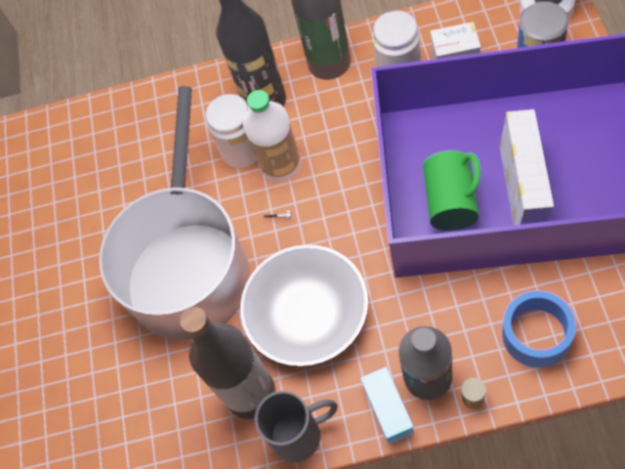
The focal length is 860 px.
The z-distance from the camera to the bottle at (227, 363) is 1.05 meters.
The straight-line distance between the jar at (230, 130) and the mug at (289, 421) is 0.44 meters.
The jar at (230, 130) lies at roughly 1.32 meters from the camera.
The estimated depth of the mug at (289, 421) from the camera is 1.21 meters.
